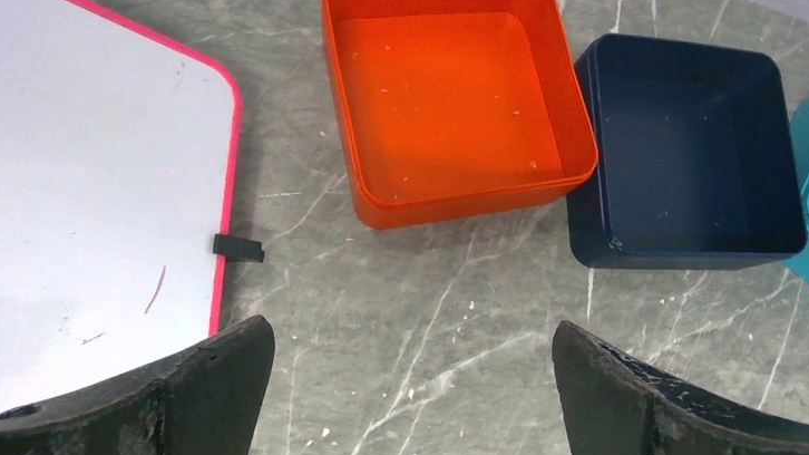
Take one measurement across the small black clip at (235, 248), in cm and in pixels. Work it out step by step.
Real span: about 3.3 cm
Endpoints: (212, 245), (264, 253)
Apparent span = sqrt((264 - 212)^2 + (253 - 245)^2) = 53 px
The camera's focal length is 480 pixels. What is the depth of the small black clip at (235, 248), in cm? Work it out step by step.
Distance = focal length * real span / apparent span = 480 * 3.3 / 53 = 29.9 cm
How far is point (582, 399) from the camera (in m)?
0.118
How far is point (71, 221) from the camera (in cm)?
25.3
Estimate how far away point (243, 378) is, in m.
0.123
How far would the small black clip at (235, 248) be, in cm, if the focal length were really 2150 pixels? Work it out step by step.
Distance = focal length * real span / apparent span = 2150 * 3.3 / 53 = 133.9 cm
